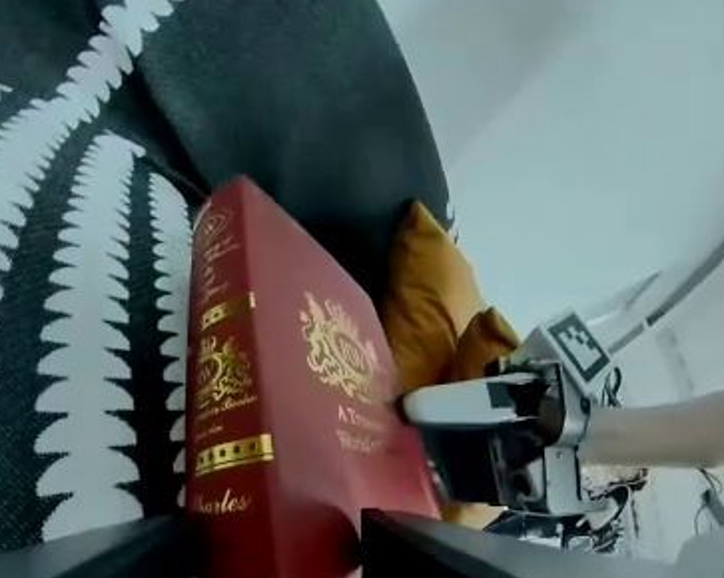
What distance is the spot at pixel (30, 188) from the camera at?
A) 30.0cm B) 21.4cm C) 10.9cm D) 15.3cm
C
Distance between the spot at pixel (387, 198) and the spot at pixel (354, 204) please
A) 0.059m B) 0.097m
A
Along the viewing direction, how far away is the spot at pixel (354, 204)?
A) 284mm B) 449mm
B
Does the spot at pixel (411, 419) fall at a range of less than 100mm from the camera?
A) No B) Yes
A
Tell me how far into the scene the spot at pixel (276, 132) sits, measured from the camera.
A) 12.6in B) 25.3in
A
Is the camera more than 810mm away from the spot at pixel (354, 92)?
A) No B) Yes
A
